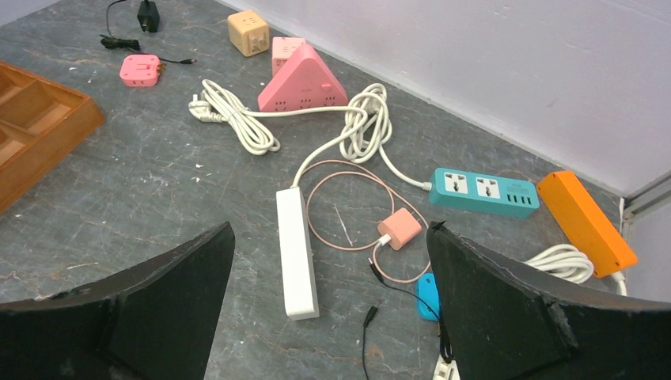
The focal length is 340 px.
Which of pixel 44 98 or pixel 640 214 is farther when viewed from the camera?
pixel 640 214

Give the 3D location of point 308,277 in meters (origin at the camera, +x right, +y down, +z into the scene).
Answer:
(-0.028, 0.096, 0.380)

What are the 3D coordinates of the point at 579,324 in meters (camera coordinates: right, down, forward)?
(0.042, 0.023, 0.058)

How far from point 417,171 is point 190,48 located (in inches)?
18.96

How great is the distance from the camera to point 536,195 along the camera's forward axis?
20.00 inches

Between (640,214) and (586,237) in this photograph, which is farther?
(640,214)

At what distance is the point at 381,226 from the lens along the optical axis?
46.4cm

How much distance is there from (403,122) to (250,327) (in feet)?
1.347

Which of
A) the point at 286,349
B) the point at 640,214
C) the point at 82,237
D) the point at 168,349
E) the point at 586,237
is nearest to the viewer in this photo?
the point at 168,349

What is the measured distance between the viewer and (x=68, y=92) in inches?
19.49

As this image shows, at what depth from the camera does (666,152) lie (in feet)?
1.695

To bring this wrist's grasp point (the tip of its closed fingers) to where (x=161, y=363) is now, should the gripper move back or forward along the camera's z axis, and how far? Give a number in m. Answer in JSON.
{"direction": "back", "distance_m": 0.063}

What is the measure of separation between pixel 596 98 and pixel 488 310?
58.0 centimetres

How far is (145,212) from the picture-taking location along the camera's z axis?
0.458 metres

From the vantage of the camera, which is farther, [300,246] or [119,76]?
[119,76]

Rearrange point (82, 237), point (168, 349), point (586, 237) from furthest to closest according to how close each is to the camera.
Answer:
point (586, 237) → point (82, 237) → point (168, 349)

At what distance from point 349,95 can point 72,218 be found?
0.462 m

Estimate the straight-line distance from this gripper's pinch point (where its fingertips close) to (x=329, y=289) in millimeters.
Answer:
299

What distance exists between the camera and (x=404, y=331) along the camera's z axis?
0.412m

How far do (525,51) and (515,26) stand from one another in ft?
0.138

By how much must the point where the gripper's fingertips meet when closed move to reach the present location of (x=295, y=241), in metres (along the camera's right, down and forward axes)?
(-0.043, 0.042, 0.252)

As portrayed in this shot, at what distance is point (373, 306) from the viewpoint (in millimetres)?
418

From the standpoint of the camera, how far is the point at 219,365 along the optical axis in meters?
0.371

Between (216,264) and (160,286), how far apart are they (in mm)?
40

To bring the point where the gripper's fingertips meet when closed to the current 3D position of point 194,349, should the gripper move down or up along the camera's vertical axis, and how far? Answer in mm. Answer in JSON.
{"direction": "down", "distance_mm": 33}

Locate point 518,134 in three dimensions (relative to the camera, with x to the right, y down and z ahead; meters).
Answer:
(0.335, -0.103, 0.616)

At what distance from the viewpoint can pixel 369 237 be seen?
476 mm
